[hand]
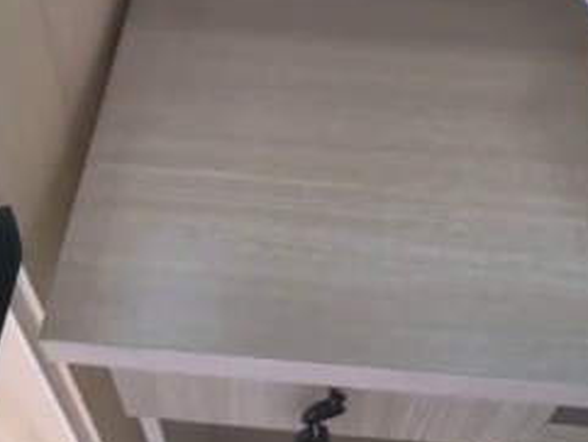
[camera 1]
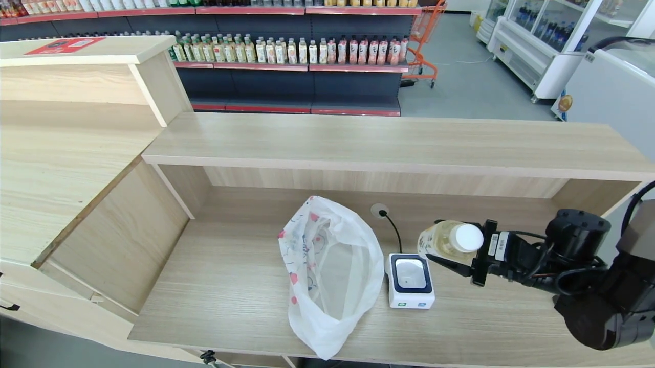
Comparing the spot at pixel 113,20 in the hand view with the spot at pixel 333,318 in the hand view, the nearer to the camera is the spot at pixel 333,318 in the hand view.
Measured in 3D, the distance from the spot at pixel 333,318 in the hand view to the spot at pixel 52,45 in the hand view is 23 cm.
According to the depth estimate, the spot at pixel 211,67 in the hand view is 55 cm from the camera.
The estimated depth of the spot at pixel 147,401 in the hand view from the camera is 52 cm.
